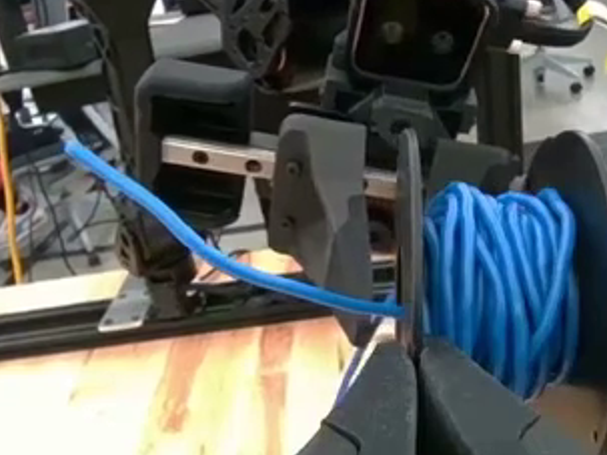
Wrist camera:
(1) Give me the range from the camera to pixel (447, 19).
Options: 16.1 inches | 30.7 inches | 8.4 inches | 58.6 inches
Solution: 8.4 inches
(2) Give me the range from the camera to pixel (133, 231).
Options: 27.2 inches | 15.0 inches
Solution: 27.2 inches
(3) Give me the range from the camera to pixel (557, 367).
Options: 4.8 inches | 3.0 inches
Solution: 4.8 inches
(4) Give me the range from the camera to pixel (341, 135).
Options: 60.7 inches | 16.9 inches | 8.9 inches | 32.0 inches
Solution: 8.9 inches
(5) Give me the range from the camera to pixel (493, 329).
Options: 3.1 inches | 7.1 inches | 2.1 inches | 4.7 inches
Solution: 4.7 inches
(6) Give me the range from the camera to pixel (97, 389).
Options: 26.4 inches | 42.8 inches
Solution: 26.4 inches
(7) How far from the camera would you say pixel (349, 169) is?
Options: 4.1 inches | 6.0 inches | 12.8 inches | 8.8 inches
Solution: 8.8 inches
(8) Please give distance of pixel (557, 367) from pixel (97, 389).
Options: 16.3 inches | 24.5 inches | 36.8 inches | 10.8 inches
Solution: 24.5 inches
